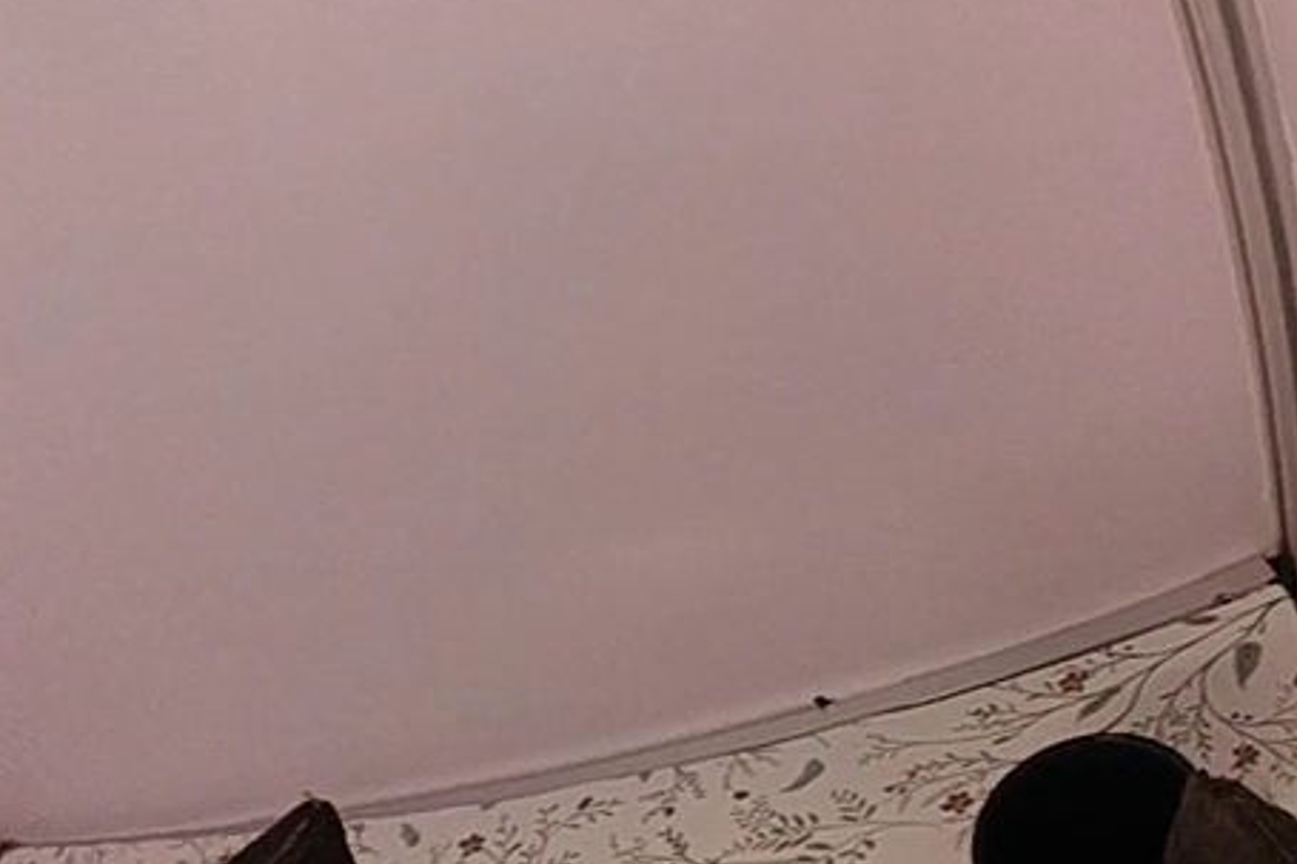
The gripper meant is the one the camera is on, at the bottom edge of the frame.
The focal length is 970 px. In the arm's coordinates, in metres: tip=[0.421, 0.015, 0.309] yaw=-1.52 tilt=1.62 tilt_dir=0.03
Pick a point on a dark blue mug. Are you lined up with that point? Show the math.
Dark blue mug: at (1073, 831)
Spot straight below the gripper: below the picture
Offset right in the picture ≈ 0.034 m
Offset up in the picture ≈ 0.183 m
Picture right, in the arm's axes = (cos(yaw), sin(yaw)) = (cos(-1.52), sin(-1.52)) = (0.051, -0.999)
Picture up, in the arm's axes = (-sin(yaw), cos(yaw)) = (0.999, 0.051)
Move = offset right × picture right + offset up × picture up = 0.034 × (0.051, -0.999) + 0.183 × (0.999, 0.051) = (0.185, -0.025) m
New position = tip + move = (0.421, 0.015) + (0.185, -0.025) = (0.606, -0.010) m
Distance to move = √(0.185² + (-0.025)²) = 0.187 m
Lined up (within 0.02 m)? 0.187 ≥ 0.02, so no
